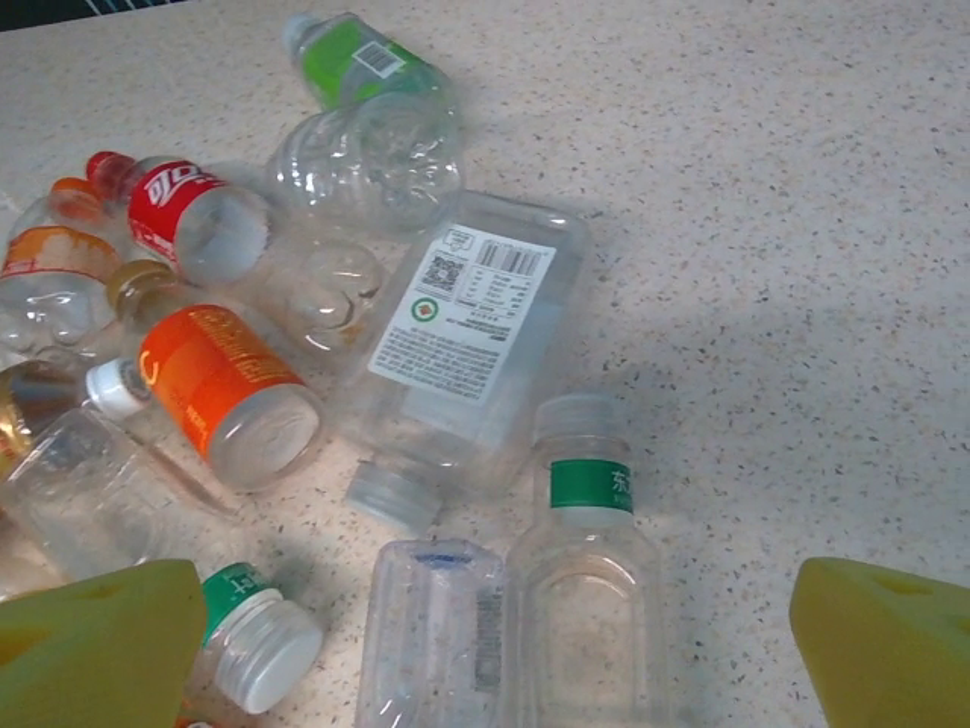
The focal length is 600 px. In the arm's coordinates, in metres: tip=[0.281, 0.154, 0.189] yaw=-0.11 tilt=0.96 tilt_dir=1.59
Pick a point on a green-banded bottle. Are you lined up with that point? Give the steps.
Green-banded bottle: at (582, 592)
Where the gripper would land if lowered vertically: (574, 648)
Gap right in the picture ≈ 0.006 m
Gap up in the picture ≈ 0.022 m
Picture right, in the arm's axes = (cos(yaw), sin(yaw)) = (cos(-0.11), sin(-0.11)) = (0.994, -0.110)
Picture up, in the arm's axes = (-sin(yaw), cos(yaw)) = (0.110, 0.994)
Move = gap right · picture right + gap up · picture up = 0.006 · (0.994, -0.110) + 0.022 · (0.110, 0.994) = (0.008, 0.021) m
Target = tip + move = (0.281, 0.154) + (0.008, 0.021) = (0.289, 0.175) m
Distance to move = √(0.008² + 0.021²) = 0.022 m
Lined up (within 0.02 m)? 0.022 ≥ 0.02, so no
